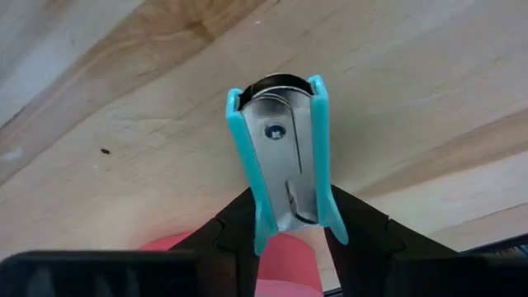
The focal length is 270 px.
If I wanted my jaws lined up with the teal staple remover seen at 277,112, how far would I slide sideways in cm? Positive means right.
-0.7
you need to point at the teal staple remover seen at 277,112 - up or down in your camera picture?
up
